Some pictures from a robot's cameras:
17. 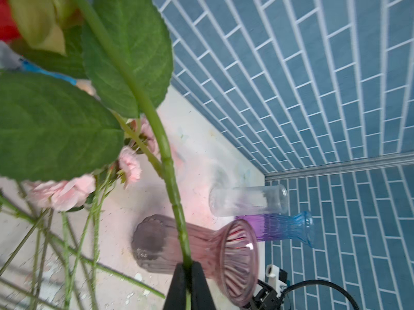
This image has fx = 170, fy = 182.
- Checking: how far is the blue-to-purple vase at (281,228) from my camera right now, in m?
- approx. 0.550 m
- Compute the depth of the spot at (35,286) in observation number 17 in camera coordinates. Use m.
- approx. 0.209 m
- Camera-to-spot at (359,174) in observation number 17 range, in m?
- approx. 0.766 m
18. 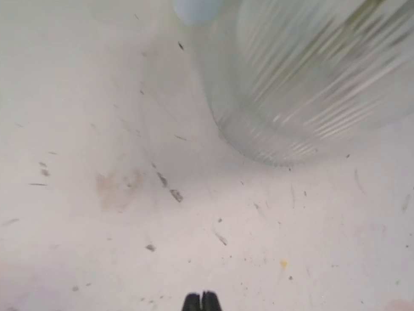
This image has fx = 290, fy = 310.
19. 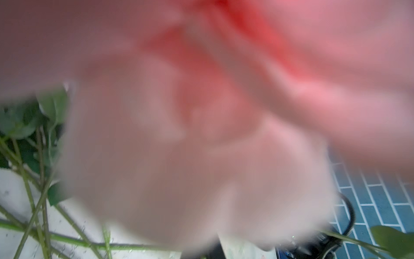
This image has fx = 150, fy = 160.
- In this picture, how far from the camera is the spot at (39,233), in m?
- approx. 0.171 m
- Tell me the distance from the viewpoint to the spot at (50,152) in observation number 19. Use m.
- approx. 0.193 m
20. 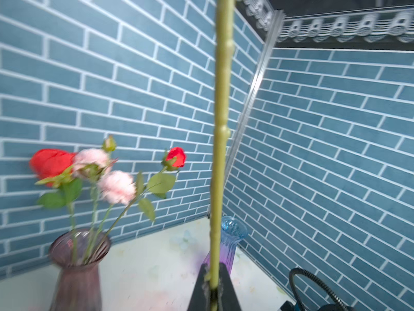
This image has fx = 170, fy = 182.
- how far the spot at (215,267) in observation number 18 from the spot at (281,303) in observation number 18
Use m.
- approx. 0.045 m
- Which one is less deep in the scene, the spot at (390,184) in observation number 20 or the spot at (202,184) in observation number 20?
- the spot at (390,184) in observation number 20
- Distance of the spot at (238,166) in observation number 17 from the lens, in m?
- approx. 0.770 m
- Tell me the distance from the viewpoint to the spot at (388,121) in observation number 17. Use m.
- approx. 0.588 m
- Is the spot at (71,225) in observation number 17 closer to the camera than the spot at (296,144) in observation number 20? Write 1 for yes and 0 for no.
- 1
